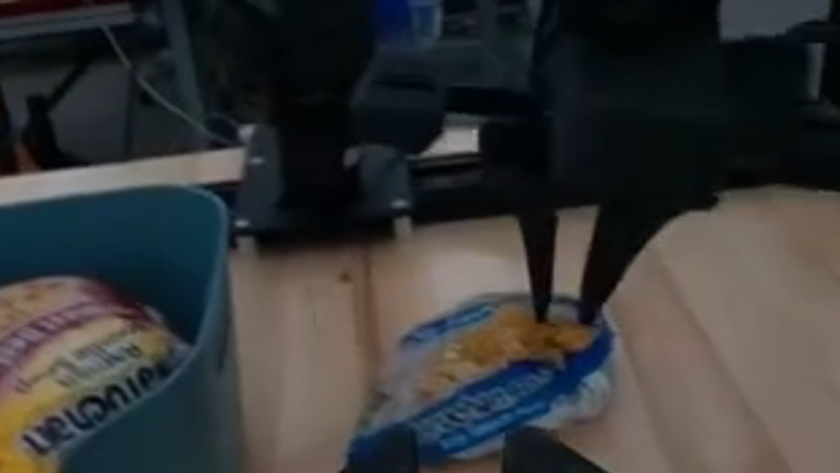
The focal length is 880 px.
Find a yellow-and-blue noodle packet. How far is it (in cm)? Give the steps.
Location: (484, 379)
Edges: (364, 419), (615, 327)
Apparent size = √((615 - 364)² + (419 - 327)²) = 267 px
True size ≈ 12.7 cm
Depth = focal length · true size / apparent size = 880 · 12.7 / 267 = 41.9 cm
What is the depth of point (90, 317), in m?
0.358
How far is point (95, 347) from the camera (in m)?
0.341
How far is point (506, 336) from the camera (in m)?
0.402
